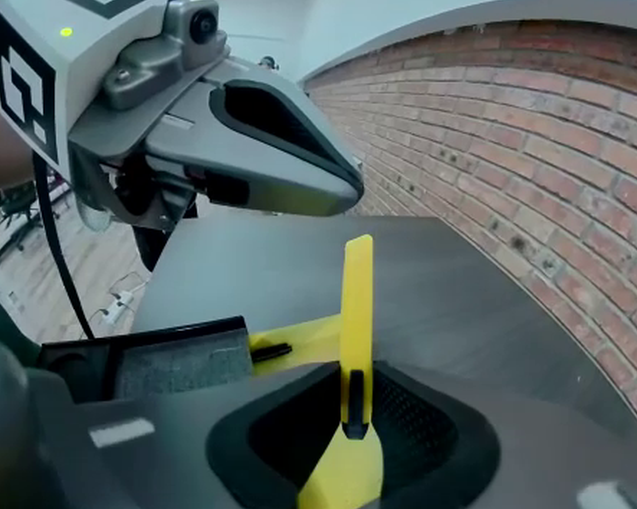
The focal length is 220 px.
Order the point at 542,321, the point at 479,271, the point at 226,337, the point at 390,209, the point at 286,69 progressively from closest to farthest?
the point at 226,337
the point at 542,321
the point at 479,271
the point at 390,209
the point at 286,69

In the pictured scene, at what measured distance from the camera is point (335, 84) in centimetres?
170.5

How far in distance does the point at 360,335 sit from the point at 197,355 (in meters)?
0.180

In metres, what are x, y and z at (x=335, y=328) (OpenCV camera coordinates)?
(0.022, 0.101, 0.288)

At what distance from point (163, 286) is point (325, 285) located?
10.94 inches

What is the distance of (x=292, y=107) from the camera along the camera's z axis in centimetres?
10.7

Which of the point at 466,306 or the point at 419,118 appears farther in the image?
the point at 419,118

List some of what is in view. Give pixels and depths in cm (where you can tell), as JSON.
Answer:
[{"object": "yellow strip", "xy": [355, 314], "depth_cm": 10.5}, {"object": "brick wall", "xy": [623, 181]}]

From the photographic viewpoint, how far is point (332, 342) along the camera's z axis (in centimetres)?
28.5

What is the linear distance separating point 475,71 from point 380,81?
691 mm

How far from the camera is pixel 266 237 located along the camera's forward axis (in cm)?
48.1

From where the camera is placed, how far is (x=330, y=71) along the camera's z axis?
183.6 centimetres

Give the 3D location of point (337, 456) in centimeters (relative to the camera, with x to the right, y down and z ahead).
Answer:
(1.0, 20.7, 17.6)

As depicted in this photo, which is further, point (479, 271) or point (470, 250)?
point (470, 250)

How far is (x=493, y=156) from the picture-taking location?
1.503ft

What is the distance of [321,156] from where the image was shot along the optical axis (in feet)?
0.369

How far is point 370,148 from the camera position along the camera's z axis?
117.5 cm

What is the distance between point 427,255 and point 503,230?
0.786 feet
